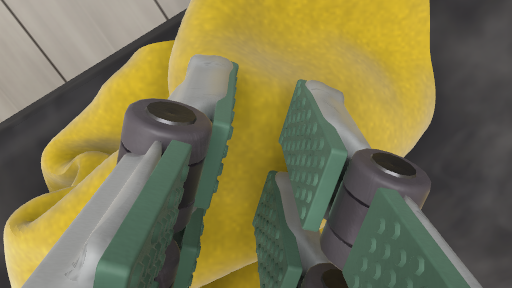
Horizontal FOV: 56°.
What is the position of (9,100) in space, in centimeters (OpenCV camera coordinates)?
(-49.1, -8.7, 95.9)

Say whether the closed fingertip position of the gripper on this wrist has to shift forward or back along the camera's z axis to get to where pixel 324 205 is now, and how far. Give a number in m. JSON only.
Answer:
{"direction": "back", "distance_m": 0.028}

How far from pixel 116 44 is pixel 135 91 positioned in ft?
2.62

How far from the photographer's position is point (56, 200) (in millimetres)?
168

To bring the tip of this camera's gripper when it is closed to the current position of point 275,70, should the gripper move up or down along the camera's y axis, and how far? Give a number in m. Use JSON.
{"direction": "up", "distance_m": 0.032}

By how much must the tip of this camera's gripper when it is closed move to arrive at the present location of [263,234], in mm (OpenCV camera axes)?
(5, 17, 8)

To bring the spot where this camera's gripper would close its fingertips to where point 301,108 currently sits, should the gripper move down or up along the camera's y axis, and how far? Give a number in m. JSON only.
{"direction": "up", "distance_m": 0.018}

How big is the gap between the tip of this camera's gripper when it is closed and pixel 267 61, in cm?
4.4

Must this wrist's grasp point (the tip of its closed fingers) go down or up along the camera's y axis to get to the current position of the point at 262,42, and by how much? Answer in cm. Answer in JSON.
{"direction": "up", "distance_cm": 4.3}

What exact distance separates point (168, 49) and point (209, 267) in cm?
7.7

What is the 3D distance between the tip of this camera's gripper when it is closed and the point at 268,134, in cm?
2.2

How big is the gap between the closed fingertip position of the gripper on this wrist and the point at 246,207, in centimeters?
3.0

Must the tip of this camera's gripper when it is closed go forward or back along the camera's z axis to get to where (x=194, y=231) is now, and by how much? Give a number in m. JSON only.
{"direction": "back", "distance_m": 0.019}

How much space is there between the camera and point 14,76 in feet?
3.08

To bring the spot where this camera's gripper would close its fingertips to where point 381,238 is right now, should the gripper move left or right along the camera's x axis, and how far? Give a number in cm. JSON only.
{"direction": "right", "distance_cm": 2.4}

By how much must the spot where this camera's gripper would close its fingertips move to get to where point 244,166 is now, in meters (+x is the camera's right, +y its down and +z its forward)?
(-0.001, -0.002, 0.021)

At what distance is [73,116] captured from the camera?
19.4 cm

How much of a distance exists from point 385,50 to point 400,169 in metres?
0.10

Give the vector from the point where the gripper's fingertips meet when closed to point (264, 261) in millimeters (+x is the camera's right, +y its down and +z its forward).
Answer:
(5, 23, 0)

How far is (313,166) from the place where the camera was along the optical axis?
103 millimetres
